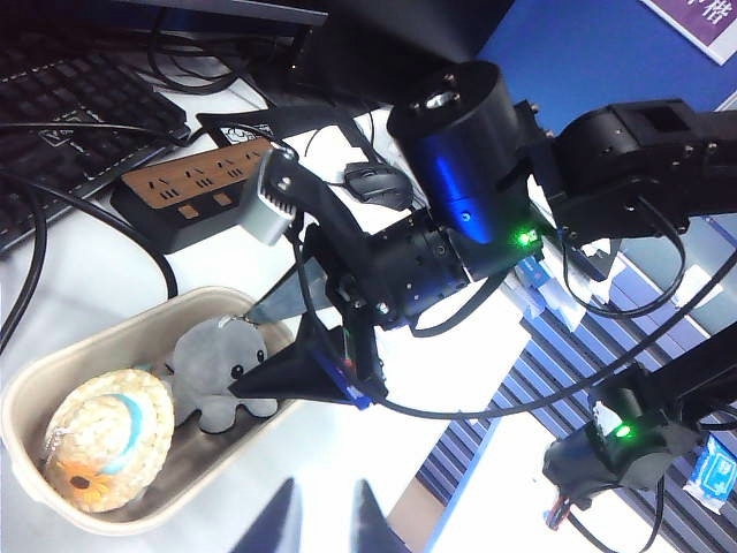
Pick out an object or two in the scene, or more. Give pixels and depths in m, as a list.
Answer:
- straw-hatted plush (109, 432): 0.271 m
- light-grey fluffy octopus (220, 366): 0.336 m
- mouse (374, 177): 0.677 m
- off-white paper lunch box (52, 373): 0.292 m
- power strip (197, 196): 0.469 m

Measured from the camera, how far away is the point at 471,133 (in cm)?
25.1

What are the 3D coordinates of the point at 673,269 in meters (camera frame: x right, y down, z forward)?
(0.505, -0.015, 0.900)

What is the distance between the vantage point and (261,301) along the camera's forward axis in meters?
0.367

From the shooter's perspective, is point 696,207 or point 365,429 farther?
point 365,429

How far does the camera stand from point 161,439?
283mm

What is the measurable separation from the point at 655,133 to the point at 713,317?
78.5 cm

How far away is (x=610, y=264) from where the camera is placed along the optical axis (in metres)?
0.714

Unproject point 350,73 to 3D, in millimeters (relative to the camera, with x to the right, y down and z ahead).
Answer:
(-40, -296, 758)

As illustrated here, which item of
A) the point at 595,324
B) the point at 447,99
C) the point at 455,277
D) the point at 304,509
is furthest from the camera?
the point at 595,324

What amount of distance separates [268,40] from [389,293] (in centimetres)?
63.0

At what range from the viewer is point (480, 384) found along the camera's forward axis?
1.852ft

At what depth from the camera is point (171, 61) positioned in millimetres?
636

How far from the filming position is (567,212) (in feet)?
0.904

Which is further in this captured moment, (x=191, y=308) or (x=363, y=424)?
(x=363, y=424)

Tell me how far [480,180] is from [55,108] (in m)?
0.361

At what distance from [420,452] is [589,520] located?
186mm

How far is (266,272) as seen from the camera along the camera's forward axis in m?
0.499
